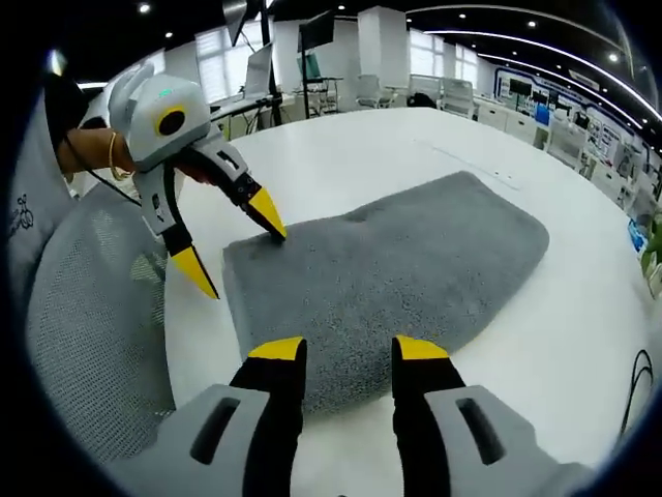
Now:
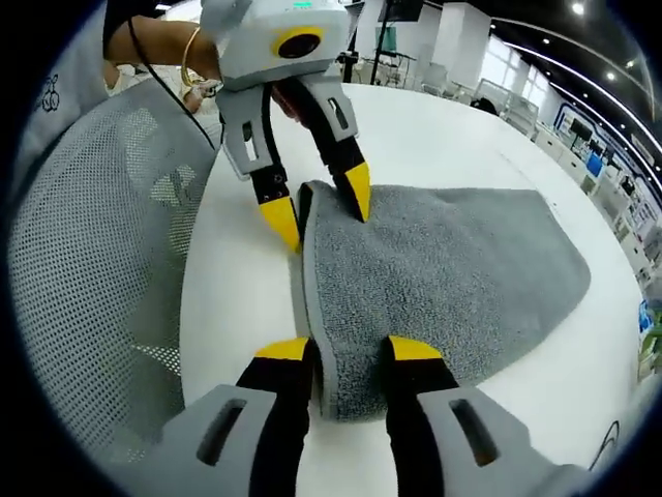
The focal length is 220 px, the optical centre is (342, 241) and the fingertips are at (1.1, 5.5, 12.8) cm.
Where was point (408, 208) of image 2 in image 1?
[319, 240]
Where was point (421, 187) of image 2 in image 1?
[333, 216]
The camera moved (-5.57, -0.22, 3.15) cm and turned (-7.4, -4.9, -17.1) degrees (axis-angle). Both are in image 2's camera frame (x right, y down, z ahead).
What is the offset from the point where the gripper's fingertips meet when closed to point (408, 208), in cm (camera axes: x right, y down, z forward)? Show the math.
Match in image 1: (319, 240)
Lens distortion: small
Corrected for the turn = (319, 240) rotated by (7.4, 4.9, 17.1) degrees = (343, 208)
Parallax in x = 343 - 408 = -65 px
Pixels from centre = 343 - 342 = 1 px
Depth = (focal length * move right - pixels from centre * move ahead) / parallax = (220 * (-5.57) - 1 * 3.15) / (-65) = (-1225.4 - 3.15) / (-65) = -1228.55 / (-65) = 18.9 cm
Right of the camera: about 5.9 cm
Down from the camera: about -2.9 cm
Offset = (right, down, depth) - fingertips = (5.9, -2.9, 18.9) - (1.1, 5.5, 12.8) = (4.8, -8.4, 6.1) cm
Between the fingers? no
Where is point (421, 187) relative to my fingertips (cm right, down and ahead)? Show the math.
Match in image 1: (333, 216)
Lens distortion: too large to triangulate
Estimated depth: about 21.1 cm
Right of the camera: about 8.1 cm
Down from the camera: about -5.5 cm
Offset = (right, down, depth) - fingertips = (8.1, -5.5, 21.1) - (1.1, 5.5, 12.8) = (7.0, -11.0, 8.3) cm
Between the fingers? no
